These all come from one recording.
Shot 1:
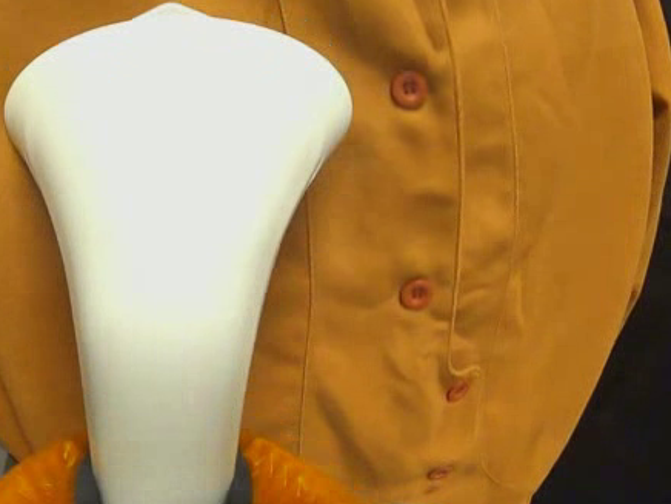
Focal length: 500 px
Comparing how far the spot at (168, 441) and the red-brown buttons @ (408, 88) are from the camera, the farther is the red-brown buttons @ (408, 88).
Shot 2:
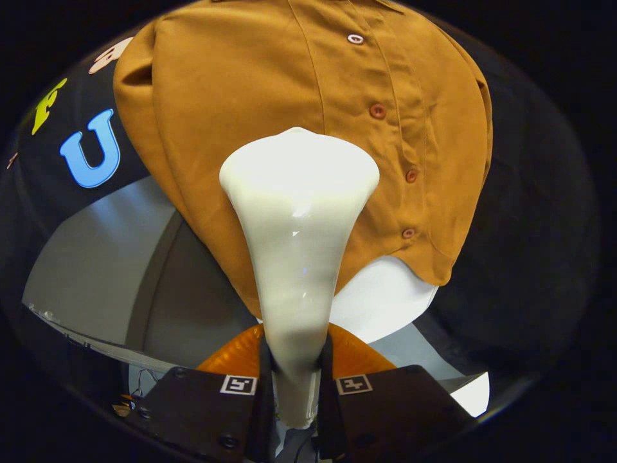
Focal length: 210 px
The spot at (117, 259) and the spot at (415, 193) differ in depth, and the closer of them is the spot at (117, 259).
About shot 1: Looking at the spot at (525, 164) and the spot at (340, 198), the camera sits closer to the spot at (340, 198).
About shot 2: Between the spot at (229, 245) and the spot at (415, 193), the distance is 207mm.
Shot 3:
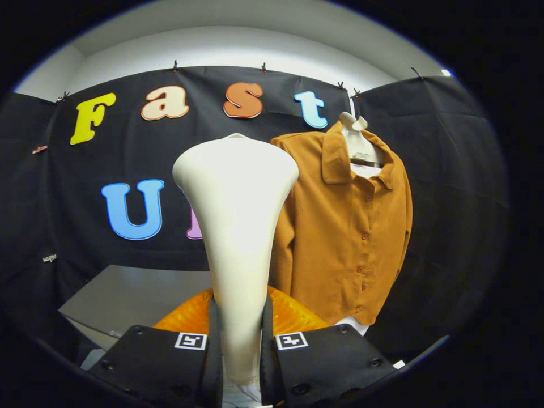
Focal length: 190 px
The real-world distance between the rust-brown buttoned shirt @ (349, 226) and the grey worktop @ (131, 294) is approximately 549mm.
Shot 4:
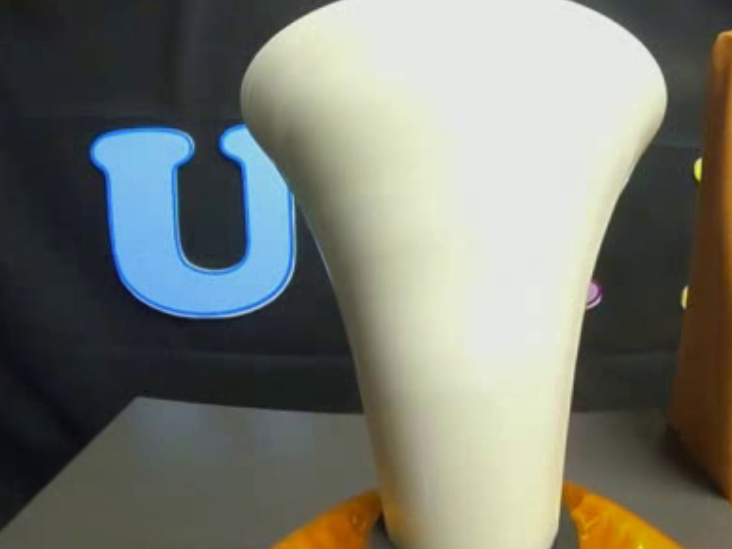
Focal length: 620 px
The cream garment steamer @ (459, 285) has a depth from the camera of 103mm.
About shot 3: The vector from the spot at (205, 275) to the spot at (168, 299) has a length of 152mm.
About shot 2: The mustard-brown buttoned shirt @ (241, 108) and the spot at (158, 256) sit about 145mm from each other.
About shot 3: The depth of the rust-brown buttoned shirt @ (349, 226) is 379mm.
